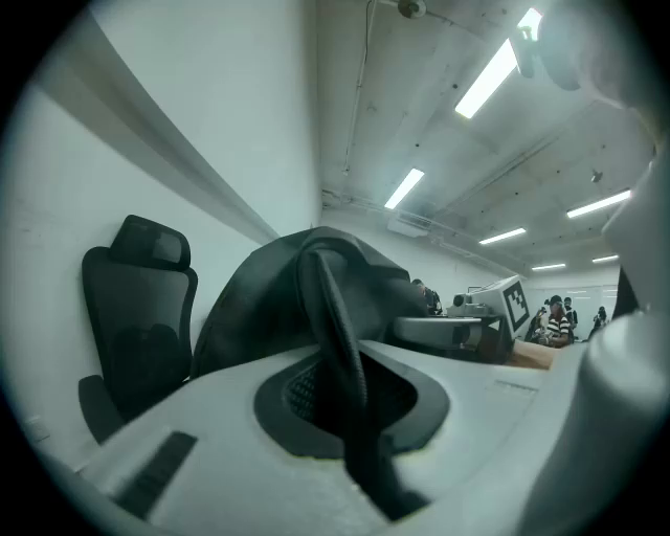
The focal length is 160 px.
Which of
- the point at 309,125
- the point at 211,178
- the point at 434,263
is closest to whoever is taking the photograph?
the point at 211,178

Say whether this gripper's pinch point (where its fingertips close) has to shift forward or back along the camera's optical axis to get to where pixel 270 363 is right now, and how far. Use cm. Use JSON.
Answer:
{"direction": "back", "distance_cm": 3.3}

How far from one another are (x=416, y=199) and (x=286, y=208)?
2.991 meters

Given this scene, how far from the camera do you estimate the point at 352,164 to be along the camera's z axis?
274.9 cm

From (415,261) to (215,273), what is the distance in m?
4.476

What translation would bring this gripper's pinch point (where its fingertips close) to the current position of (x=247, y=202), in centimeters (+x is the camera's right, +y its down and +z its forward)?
(-63.3, -50.2, 86.9)

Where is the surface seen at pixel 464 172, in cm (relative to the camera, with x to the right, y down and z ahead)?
(223.6, -165.8, 208.2)

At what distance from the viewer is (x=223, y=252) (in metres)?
1.075

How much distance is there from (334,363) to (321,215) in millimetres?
4558

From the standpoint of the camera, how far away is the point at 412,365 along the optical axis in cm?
7.0

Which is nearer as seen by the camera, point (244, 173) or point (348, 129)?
point (244, 173)

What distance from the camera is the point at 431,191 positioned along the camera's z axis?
2.854m

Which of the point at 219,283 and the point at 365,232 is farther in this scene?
the point at 365,232

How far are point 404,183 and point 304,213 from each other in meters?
1.749

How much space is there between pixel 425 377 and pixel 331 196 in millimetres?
4157

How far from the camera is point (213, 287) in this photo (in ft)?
3.320

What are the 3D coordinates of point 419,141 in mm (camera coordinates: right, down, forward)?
(1259, -1909, 1883)

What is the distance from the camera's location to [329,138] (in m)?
2.118

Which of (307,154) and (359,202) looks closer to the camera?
(307,154)

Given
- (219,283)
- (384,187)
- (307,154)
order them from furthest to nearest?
(384,187)
(307,154)
(219,283)

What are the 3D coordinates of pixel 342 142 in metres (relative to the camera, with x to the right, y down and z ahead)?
(0.097, -1.991, 2.163)

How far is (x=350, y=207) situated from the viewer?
4339mm

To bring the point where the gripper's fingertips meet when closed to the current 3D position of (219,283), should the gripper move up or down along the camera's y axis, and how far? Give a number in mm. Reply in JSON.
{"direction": "down", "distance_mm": 80}

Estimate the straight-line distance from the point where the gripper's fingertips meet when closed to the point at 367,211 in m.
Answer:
4.694

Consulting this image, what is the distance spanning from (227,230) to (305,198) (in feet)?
5.183

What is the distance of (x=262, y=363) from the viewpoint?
0.076 m

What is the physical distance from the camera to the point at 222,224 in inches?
39.02
